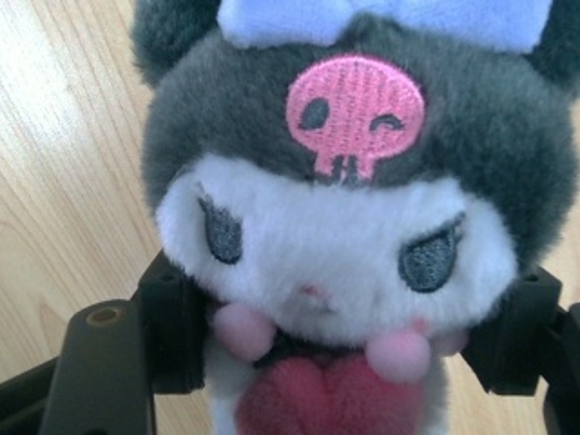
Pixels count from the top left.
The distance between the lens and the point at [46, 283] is 18 cm.
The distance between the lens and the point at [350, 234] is 6 cm.
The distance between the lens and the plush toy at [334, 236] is 6 cm.
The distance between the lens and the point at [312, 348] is 7 cm.
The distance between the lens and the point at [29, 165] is 17 cm.
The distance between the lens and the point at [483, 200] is 6 cm.
